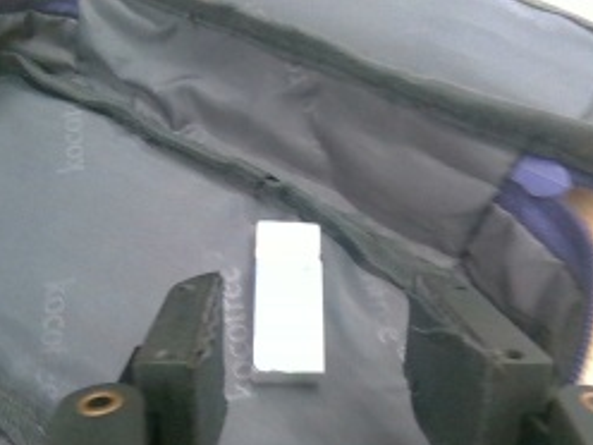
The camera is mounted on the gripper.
Give me the width of the white eraser at pixel (288, 350), please.
-> 17 mm
